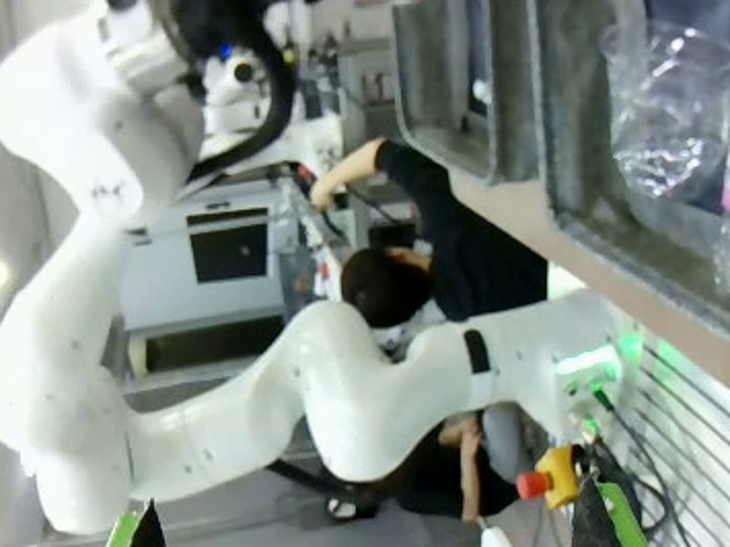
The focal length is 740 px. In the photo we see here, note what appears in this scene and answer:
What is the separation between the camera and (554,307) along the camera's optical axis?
37.04 inches

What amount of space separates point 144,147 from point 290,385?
375 millimetres

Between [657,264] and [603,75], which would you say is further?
[603,75]

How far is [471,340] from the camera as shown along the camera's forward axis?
2.928 ft

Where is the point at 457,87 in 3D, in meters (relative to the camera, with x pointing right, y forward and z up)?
(0.113, 0.898, 0.228)

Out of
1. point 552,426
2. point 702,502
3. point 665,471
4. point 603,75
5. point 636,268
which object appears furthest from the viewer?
point 552,426

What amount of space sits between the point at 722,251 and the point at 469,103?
0.521 meters

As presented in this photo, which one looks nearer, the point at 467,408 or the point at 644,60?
the point at 644,60

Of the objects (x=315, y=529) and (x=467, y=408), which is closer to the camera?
(x=467, y=408)

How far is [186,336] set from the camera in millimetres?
5126

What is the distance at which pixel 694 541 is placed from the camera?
77.9 centimetres

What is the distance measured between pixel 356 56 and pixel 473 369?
1.579 m

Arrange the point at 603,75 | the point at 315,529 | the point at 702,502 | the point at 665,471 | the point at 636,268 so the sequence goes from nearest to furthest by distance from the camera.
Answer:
the point at 636,268, the point at 603,75, the point at 702,502, the point at 665,471, the point at 315,529

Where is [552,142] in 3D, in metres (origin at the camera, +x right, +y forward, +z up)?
(0.143, 0.561, 0.101)

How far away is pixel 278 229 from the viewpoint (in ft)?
10.179

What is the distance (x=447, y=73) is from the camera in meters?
0.901

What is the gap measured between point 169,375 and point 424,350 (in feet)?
14.675

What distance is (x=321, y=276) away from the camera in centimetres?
260.3

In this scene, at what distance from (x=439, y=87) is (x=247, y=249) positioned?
2.314m

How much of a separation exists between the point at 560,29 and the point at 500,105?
11.1 centimetres

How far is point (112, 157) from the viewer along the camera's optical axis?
55.2 centimetres

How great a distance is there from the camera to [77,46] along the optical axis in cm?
52.1

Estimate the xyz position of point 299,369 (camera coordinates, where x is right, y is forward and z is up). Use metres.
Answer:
(-0.074, 0.844, -0.108)
